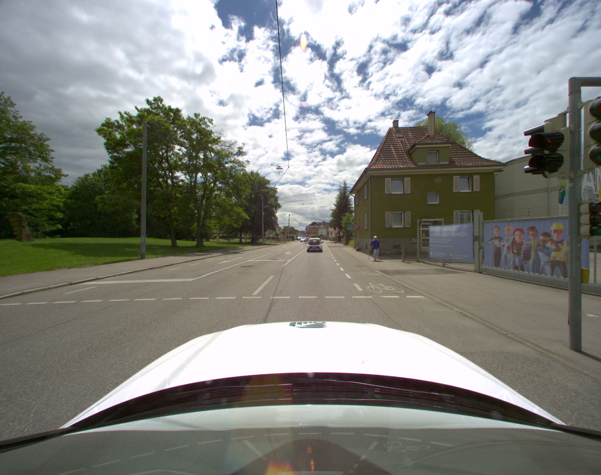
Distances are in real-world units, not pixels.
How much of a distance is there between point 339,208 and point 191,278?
203 ft

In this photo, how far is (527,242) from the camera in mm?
7247

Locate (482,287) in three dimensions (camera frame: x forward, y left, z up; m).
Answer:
(6.52, -5.16, -1.48)

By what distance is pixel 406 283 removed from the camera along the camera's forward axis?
7274 millimetres

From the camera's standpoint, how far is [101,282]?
344 inches

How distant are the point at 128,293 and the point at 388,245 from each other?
17.0 m

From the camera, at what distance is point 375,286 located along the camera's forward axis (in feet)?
22.8

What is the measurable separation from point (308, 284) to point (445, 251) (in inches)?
288

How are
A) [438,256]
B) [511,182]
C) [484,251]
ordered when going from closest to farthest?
1. [484,251]
2. [438,256]
3. [511,182]

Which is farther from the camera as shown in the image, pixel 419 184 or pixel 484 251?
pixel 419 184

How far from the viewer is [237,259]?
16516 millimetres

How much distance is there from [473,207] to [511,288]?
14363 mm

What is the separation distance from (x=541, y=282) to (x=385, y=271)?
15.6ft

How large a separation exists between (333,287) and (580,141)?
221 inches

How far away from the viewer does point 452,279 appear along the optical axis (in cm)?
782

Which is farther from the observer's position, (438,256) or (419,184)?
(419,184)

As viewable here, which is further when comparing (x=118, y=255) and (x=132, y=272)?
(x=118, y=255)

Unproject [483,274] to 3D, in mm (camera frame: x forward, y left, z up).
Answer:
(8567, -6815, -1426)

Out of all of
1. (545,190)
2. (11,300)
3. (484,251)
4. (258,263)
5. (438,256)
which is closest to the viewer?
(11,300)

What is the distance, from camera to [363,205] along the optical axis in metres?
21.9

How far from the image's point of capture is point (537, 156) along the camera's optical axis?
2983mm

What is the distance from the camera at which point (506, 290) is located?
20.1ft

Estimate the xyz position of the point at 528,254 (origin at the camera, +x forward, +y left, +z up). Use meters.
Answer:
(7.26, -7.22, -0.59)
